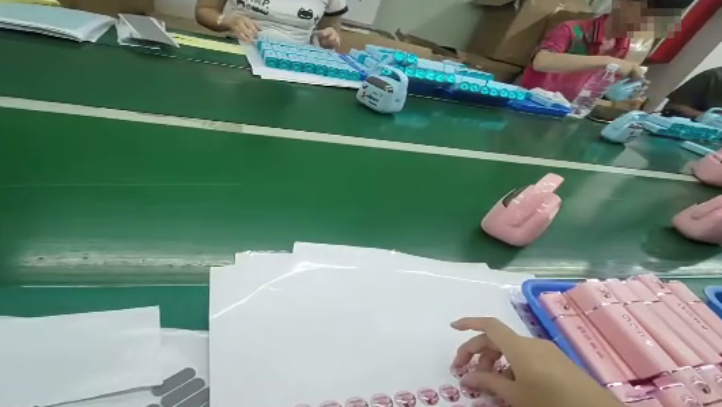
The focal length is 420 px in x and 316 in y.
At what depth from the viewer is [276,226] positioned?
1673mm

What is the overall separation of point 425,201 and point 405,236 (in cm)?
23.5

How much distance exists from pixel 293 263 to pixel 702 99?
2.741 meters

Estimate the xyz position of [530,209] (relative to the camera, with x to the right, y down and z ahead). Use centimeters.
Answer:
(21.5, 1.2, 53.9)

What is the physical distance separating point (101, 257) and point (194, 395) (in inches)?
7.51

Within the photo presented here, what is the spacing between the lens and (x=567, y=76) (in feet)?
5.699

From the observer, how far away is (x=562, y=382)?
11.14 inches

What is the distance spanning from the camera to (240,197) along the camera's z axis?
5.144 feet

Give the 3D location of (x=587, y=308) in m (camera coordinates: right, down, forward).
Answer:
(0.233, 0.143, 0.432)

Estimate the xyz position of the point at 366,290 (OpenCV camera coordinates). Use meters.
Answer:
(0.005, 0.116, 0.421)

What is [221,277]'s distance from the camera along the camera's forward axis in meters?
0.393

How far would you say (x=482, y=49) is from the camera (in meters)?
3.175

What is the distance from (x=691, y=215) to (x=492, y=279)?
51.0cm

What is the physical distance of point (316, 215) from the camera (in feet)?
5.463

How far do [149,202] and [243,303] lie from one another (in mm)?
1332

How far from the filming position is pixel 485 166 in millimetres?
1510

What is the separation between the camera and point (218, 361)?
0.314 meters
